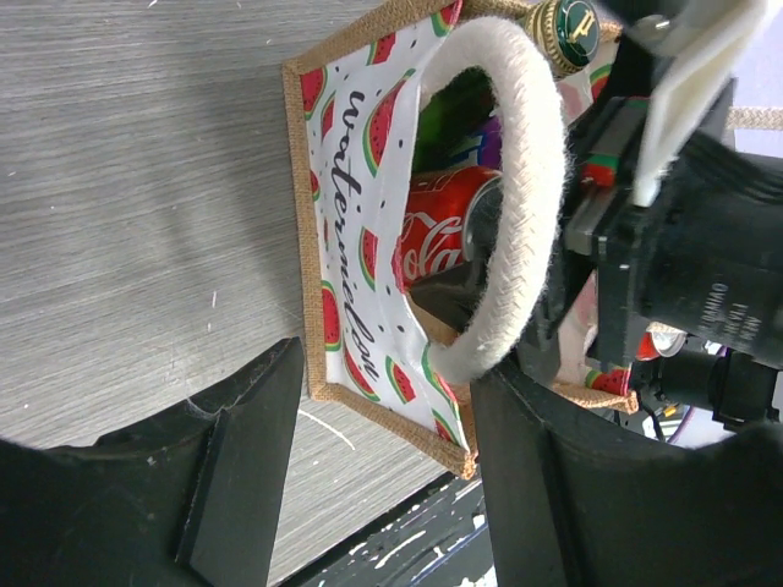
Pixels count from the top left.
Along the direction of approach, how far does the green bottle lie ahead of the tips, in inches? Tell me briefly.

About 3.7 inches, forward only.

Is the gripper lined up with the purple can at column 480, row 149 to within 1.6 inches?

nope

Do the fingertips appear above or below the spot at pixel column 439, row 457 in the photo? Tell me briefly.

The fingertips appear above the spot at pixel column 439, row 457 in the photo.

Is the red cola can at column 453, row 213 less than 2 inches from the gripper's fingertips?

nope

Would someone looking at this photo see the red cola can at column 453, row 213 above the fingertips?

Yep.

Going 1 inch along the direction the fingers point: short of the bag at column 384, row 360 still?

yep

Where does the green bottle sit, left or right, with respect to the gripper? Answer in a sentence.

I'd say right.

